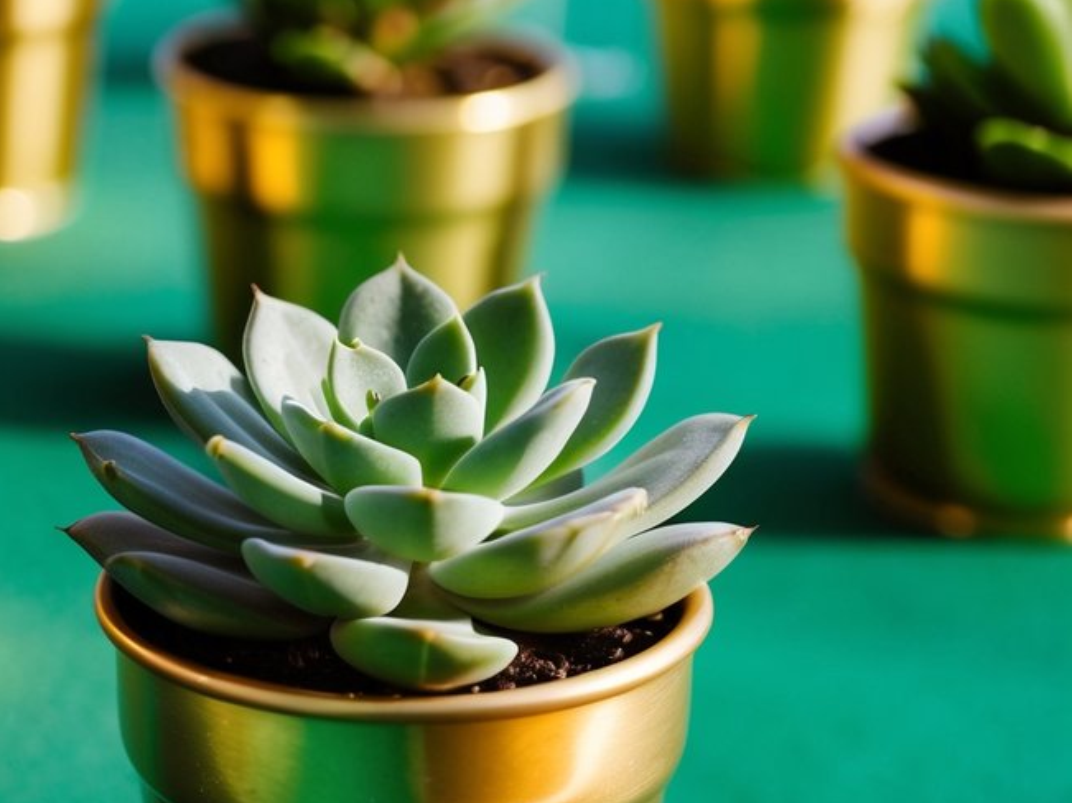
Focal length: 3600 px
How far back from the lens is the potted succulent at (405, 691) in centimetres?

44.1 centimetres

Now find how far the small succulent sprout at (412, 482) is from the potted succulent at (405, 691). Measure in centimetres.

2.7 centimetres

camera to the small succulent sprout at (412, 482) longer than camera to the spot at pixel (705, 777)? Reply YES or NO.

NO

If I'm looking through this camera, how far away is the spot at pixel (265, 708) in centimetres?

43.2 centimetres

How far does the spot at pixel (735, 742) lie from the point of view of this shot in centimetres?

56.5 centimetres

